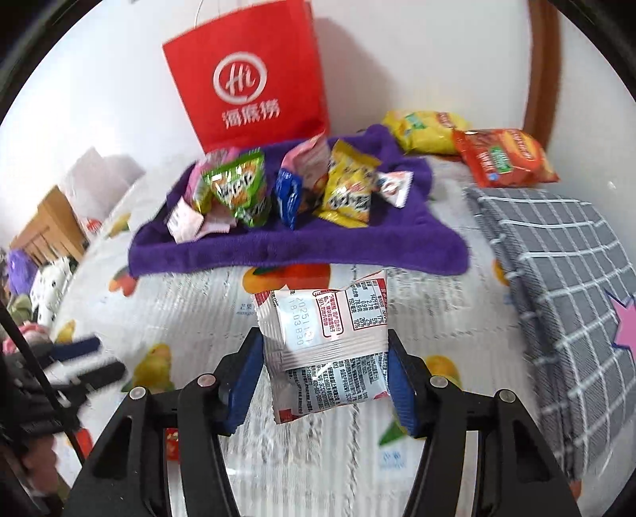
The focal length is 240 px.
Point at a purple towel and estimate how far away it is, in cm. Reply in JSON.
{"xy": [407, 238], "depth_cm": 19.7}
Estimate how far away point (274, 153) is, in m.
0.343
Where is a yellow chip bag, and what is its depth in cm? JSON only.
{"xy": [352, 169], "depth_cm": 21.8}
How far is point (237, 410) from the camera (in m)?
0.069
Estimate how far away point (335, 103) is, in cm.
39.8
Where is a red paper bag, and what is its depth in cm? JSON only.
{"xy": [246, 72], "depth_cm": 25.4}
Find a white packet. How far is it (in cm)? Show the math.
Location: (308, 327)
Opposite edges: (320, 290), (333, 361)
Apparent size = sqrt((333 - 320)**2 + (361 - 290)**2) = 72 px
Physical size ~ 3.5 cm
Distance = focal length * physical size / apparent size = 240 * 3.5 / 72 = 11.7 cm
